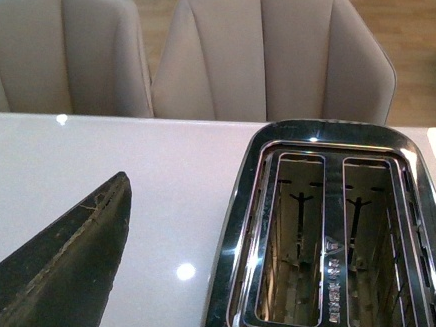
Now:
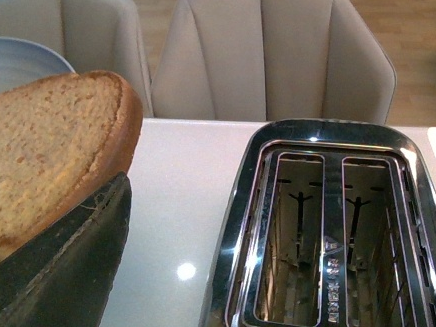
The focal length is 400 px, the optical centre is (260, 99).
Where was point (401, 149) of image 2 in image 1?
[401, 150]
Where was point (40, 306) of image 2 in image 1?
on the gripper
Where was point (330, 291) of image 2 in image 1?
[331, 291]
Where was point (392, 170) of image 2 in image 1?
[393, 170]
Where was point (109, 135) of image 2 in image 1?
moved
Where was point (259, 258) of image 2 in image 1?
[260, 258]
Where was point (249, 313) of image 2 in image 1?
[250, 313]
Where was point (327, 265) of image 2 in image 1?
[328, 265]
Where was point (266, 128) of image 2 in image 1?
[267, 128]
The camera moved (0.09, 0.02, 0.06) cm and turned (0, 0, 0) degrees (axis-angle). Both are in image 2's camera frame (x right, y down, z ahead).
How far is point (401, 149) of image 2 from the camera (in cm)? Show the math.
Match in image 1: (401, 150)
Lens distortion: small
Corrected for the turn = (401, 150) rotated by (0, 0, 0) degrees = (401, 150)
Shift in y = 150 - 149 = 1 px, too small to triangulate
Depth by eye ≈ 33.5 cm
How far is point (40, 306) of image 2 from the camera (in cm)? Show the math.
Match in image 1: it moves with the camera, so can't triangulate
Depth by eye ≈ 6.5 cm
